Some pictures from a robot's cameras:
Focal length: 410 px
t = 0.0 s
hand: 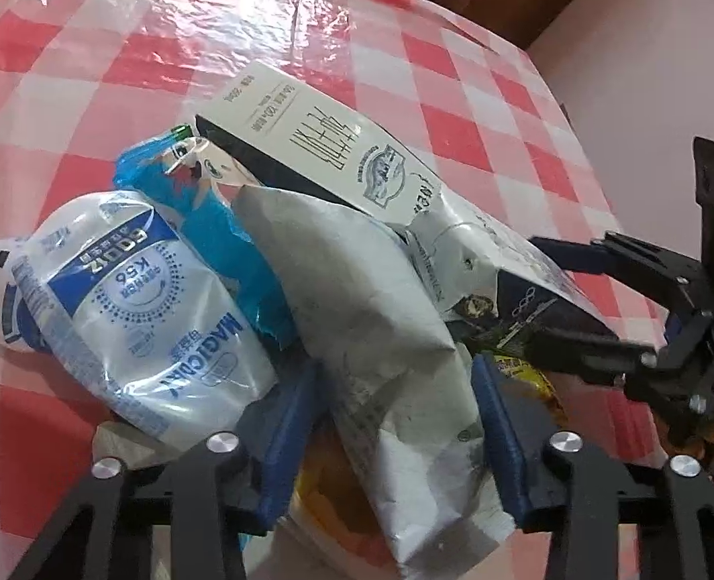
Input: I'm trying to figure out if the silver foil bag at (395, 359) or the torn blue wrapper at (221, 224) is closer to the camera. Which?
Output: The silver foil bag
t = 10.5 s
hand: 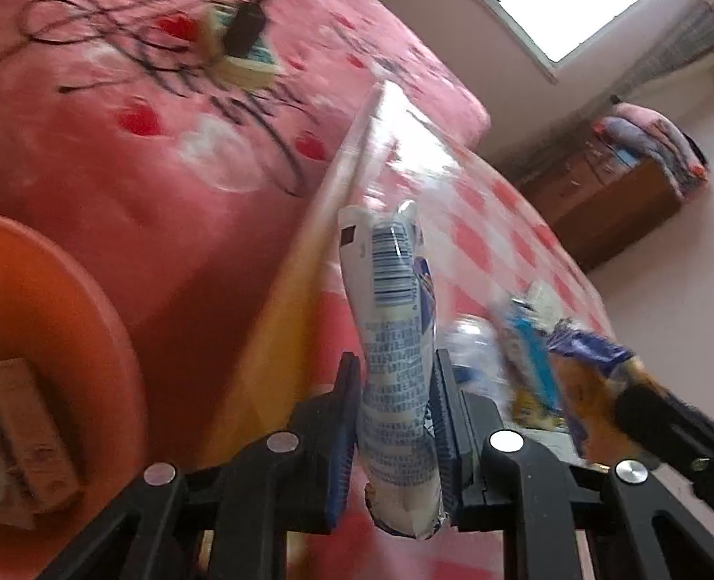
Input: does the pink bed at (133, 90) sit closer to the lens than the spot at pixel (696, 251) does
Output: Yes
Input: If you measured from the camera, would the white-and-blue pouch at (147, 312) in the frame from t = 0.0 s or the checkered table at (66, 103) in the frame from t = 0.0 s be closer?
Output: The white-and-blue pouch
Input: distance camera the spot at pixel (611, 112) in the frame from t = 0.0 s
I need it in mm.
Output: ~838 millimeters
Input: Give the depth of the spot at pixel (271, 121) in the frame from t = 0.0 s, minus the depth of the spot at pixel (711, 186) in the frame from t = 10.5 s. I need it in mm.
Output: -1052 millimeters
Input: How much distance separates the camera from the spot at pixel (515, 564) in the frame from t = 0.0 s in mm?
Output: ~159 millimeters
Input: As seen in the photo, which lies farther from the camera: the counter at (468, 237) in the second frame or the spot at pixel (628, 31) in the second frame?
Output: The spot at pixel (628, 31) in the second frame
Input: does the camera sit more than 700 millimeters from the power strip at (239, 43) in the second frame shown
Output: No
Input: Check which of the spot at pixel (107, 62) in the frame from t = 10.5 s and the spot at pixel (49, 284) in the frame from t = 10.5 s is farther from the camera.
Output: The spot at pixel (107, 62) in the frame from t = 10.5 s
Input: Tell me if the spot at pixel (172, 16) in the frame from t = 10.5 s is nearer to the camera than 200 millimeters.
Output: No
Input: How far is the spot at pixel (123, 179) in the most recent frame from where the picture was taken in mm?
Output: ~278 millimeters
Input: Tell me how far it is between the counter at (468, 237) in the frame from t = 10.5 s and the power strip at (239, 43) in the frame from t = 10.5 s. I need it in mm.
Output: ~366 millimeters
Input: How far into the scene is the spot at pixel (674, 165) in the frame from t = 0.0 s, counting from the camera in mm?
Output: ~638 millimeters
